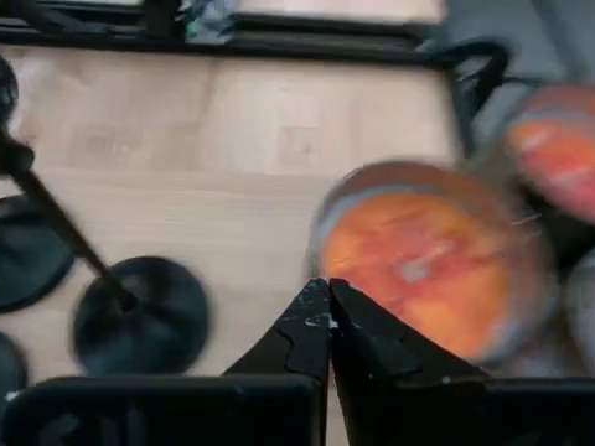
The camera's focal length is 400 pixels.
measured depth of the point at (133, 77) - 49.6 centimeters
camera depth of the point at (213, 53) - 52.4 centimeters
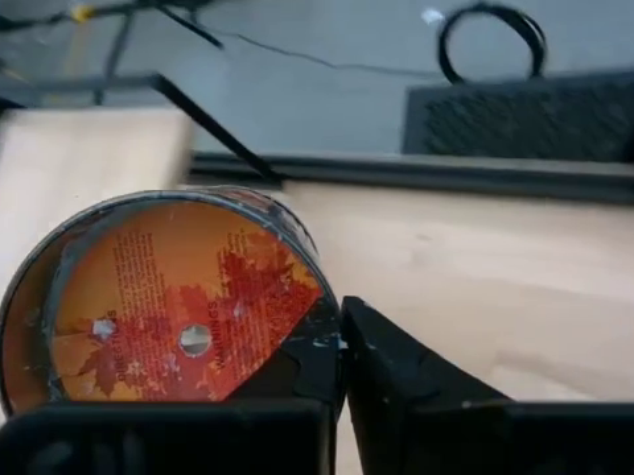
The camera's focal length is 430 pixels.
measured depth of the point at (135, 57) - 191.5 centimeters
camera depth of the point at (280, 73) - 155.9 centimeters
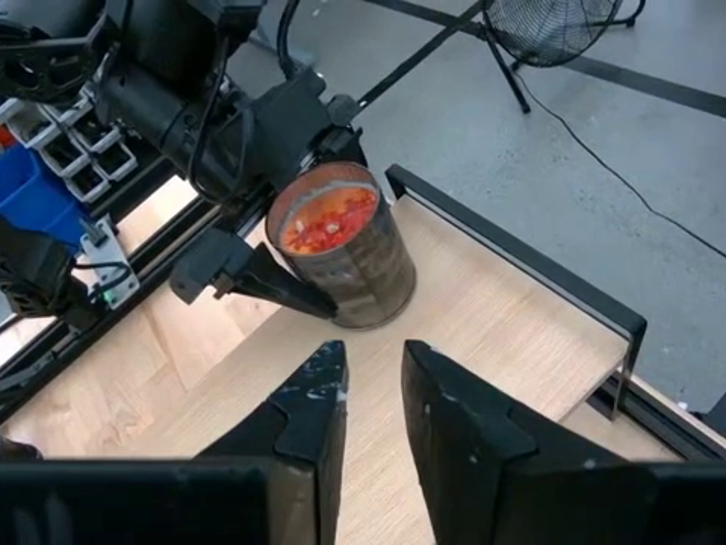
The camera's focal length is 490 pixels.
measured depth of the point at (701, 217) - 134.6 centimeters
camera depth of the point at (569, 197) - 150.7 centimeters
